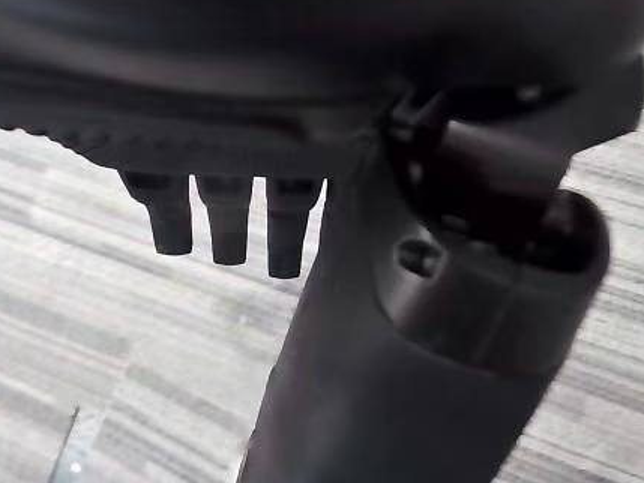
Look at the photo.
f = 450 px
Guess how far the surface at x=341, y=416 is from the lens. -> about 6.0 centimeters
I'd like to know the distance between the surface at x=102, y=251 and the surface at x=230, y=387. -> about 28.3 centimeters
How far is the surface at x=164, y=383 located from the surface at x=15, y=192? -> about 38.9 centimeters
29 centimeters: is the surface at x=102, y=251 farther than that from the camera? -> yes
Could you estimate how far the surface at x=158, y=342 is from the camera? -> about 63.3 centimeters
